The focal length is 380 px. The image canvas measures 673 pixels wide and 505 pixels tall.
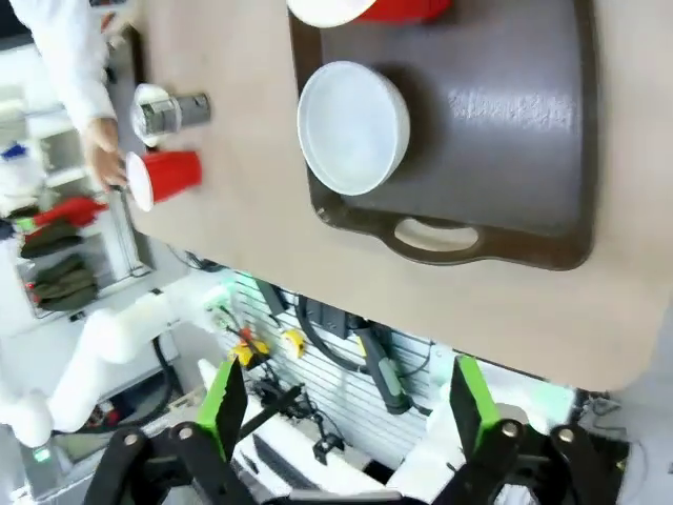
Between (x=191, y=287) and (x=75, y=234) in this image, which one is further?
(x=75, y=234)

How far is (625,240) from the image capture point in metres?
0.235

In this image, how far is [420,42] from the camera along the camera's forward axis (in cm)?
28.6

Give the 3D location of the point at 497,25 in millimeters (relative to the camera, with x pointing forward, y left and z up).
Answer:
(237, -120, 180)

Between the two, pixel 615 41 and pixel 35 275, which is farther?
pixel 35 275

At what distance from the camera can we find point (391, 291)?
16.57 inches

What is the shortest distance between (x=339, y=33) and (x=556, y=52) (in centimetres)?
20.9

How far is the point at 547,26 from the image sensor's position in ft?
0.701

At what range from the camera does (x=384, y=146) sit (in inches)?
13.81

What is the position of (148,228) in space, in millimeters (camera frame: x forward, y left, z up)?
(941, 522, 87)

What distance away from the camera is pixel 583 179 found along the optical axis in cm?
24.1

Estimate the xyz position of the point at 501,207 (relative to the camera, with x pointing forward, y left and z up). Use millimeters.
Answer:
(299, -133, 44)

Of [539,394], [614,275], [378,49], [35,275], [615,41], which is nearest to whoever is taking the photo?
[615,41]

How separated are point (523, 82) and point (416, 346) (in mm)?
477

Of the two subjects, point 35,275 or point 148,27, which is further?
point 35,275

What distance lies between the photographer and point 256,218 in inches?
21.61

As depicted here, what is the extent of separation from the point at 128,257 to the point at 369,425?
14.201 feet

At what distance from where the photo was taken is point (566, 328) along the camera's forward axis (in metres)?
0.292

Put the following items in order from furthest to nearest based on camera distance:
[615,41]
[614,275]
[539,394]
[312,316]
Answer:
[312,316] → [539,394] → [614,275] → [615,41]

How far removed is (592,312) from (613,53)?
0.207 metres

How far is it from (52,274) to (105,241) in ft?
2.773

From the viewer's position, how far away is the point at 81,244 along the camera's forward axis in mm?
3728

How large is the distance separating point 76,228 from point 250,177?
157.12 inches
